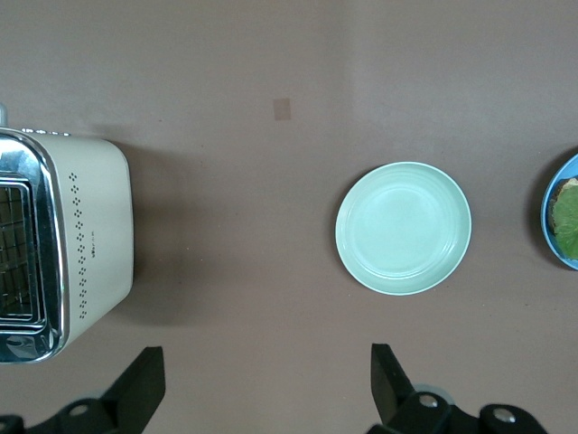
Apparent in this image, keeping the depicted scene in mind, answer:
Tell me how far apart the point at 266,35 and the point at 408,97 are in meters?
0.217

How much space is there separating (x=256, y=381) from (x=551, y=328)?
1.601 feet

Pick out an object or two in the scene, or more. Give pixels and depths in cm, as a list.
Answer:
- empty green plate (404, 229): 52.4 cm

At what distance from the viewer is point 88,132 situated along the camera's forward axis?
19.84 inches

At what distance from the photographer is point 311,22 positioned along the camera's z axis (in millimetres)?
479

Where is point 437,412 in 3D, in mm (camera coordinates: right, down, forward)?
(42, 55, 99)

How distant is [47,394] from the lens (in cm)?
58.0

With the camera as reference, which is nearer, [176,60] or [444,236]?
[176,60]

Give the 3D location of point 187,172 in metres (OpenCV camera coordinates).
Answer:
(-0.154, -0.072, 0.515)

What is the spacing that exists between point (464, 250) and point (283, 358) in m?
0.328

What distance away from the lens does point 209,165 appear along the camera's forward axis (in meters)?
0.513

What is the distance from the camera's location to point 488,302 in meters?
0.553

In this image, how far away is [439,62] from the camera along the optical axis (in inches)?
19.25

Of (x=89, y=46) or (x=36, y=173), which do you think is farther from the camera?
(x=89, y=46)

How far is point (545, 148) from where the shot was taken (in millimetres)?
510

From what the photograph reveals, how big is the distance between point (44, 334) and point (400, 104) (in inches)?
20.56

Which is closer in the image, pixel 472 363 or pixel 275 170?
pixel 275 170

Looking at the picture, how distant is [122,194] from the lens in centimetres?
47.6
